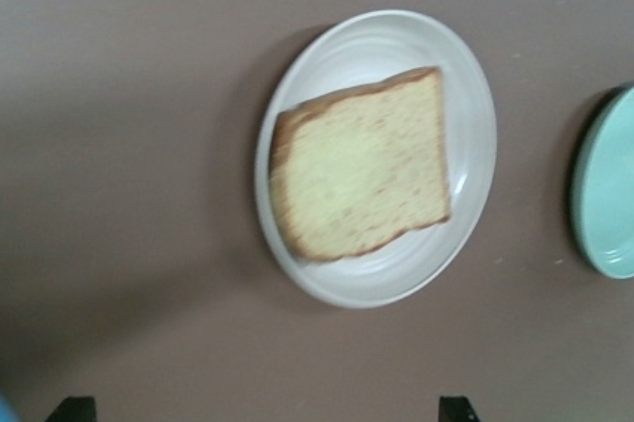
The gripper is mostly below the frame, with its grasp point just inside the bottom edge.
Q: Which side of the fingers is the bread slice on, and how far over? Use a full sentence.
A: Compared with the fingertips, the bread slice sits off to the side by 4.5 centimetres right.
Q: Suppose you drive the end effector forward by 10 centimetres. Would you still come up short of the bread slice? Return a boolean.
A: True
